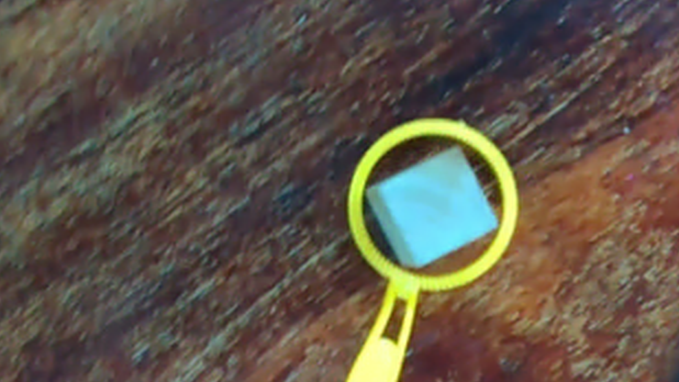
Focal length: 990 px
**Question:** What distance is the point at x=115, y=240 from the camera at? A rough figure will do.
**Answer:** 351 millimetres

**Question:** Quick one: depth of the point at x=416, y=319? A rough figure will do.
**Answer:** 363 millimetres

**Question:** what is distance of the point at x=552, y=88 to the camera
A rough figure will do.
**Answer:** 373 millimetres

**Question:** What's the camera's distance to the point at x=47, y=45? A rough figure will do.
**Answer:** 350 millimetres

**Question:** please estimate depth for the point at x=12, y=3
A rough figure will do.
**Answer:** 349 millimetres

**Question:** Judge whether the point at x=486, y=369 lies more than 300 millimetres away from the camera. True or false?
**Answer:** true

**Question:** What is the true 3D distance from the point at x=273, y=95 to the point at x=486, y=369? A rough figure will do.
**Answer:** 125 millimetres

